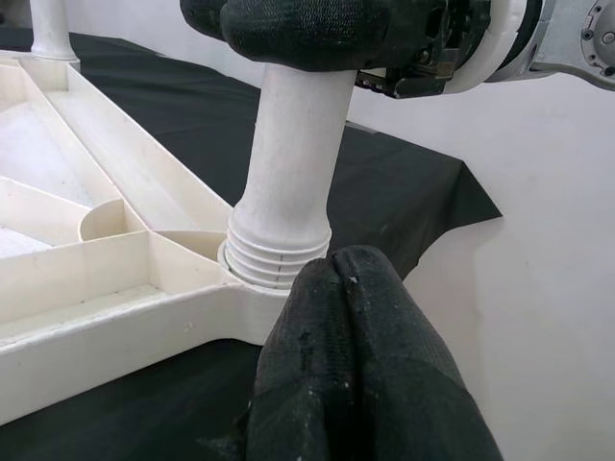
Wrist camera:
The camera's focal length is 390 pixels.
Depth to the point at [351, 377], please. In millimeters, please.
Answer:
About 61 mm
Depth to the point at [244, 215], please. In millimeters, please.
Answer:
About 199 mm
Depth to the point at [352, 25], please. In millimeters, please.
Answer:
About 126 mm
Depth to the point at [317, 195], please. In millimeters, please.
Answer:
About 198 mm
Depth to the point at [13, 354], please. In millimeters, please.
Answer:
About 132 mm
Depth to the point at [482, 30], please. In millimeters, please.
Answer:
About 176 mm
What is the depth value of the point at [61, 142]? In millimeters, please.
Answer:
About 350 mm
